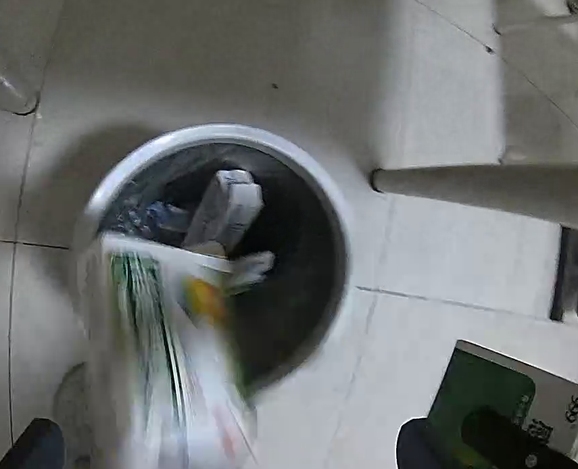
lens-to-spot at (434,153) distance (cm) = 74
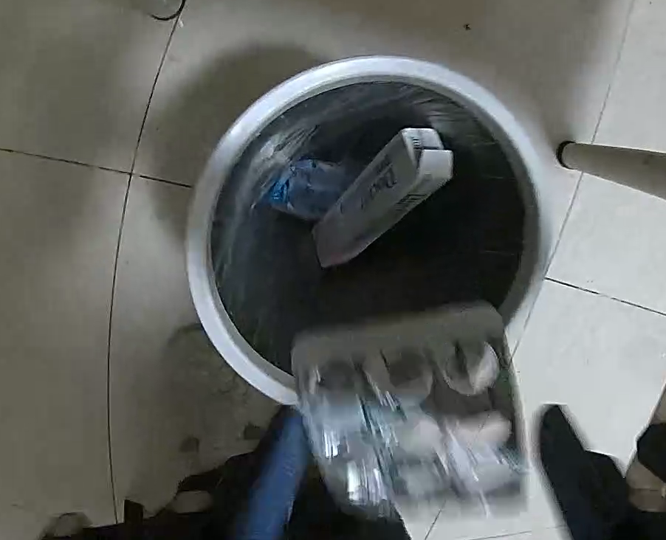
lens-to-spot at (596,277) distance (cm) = 65
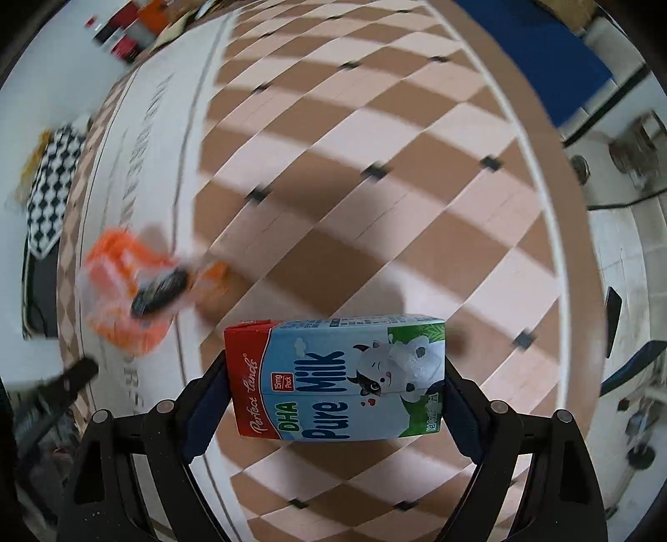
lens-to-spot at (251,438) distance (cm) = 15
